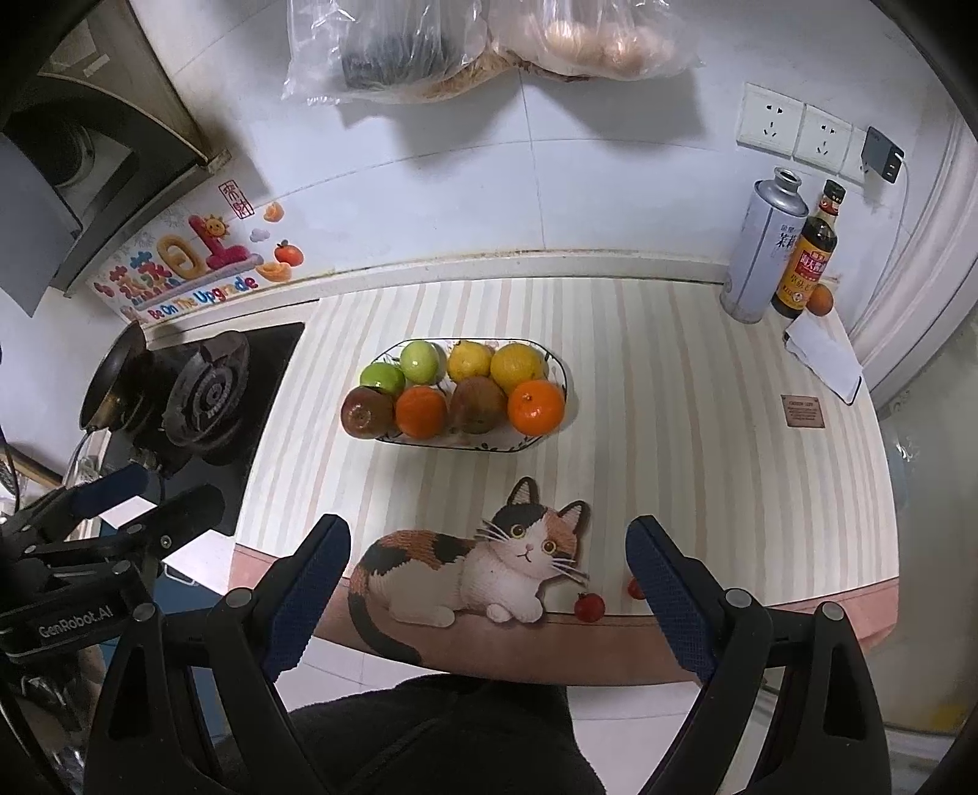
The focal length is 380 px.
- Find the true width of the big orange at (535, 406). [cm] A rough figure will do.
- 6 centimetres.
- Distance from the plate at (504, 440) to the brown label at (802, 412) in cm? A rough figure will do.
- 42 centimetres.
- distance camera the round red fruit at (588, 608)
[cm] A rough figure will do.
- 33 centimetres.
